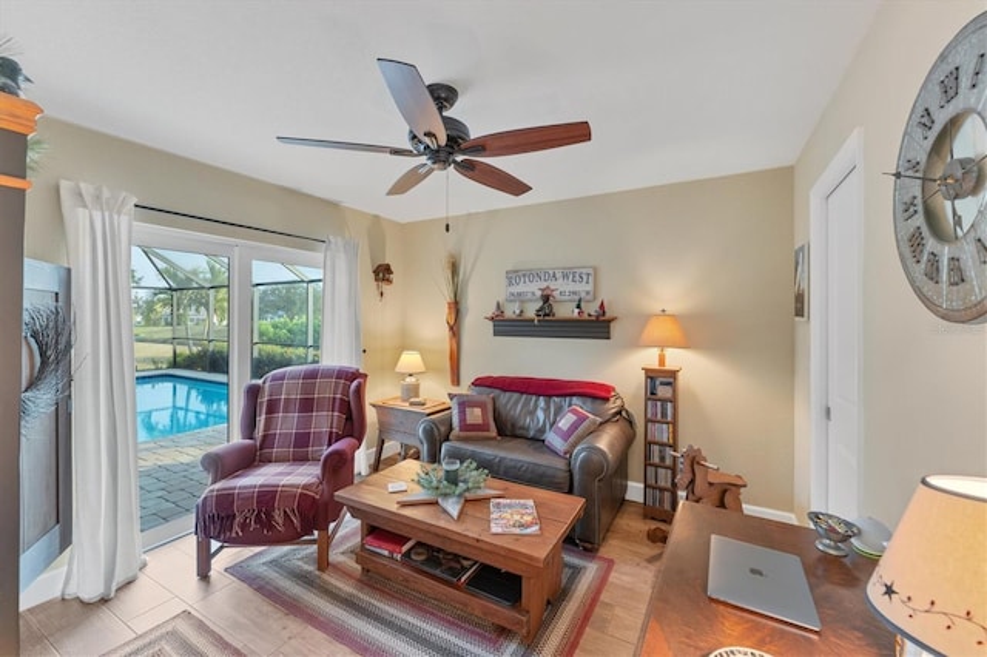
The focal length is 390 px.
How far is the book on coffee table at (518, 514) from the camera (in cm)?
187.4
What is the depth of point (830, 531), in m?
1.13
